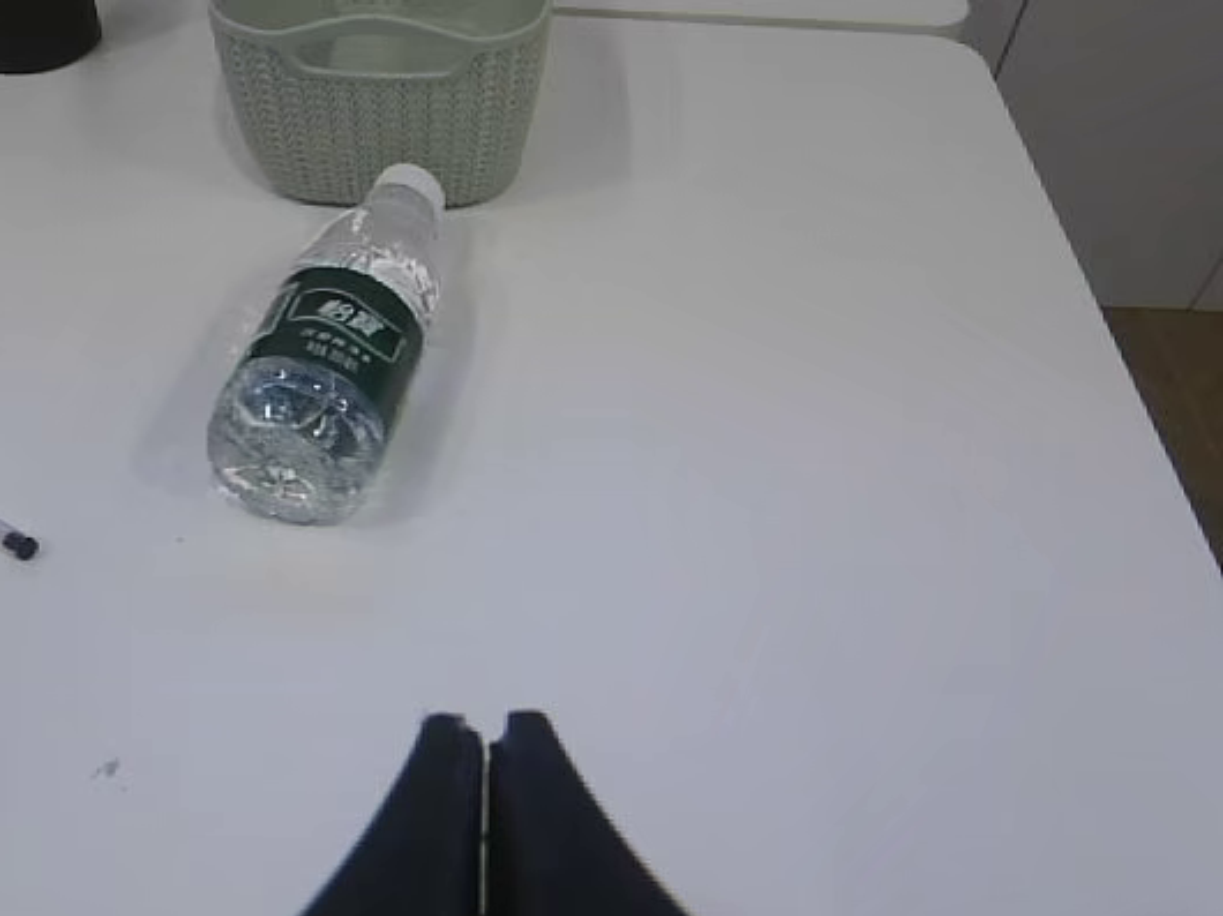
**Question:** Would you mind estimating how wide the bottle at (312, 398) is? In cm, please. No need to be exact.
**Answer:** Just about 6 centimeters.

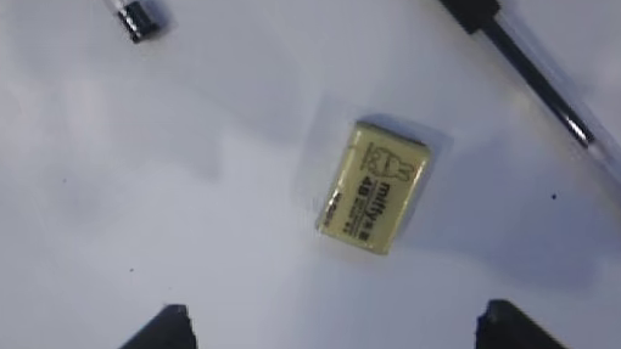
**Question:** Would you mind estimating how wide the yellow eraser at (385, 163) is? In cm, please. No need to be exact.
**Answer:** Just about 2 centimeters.

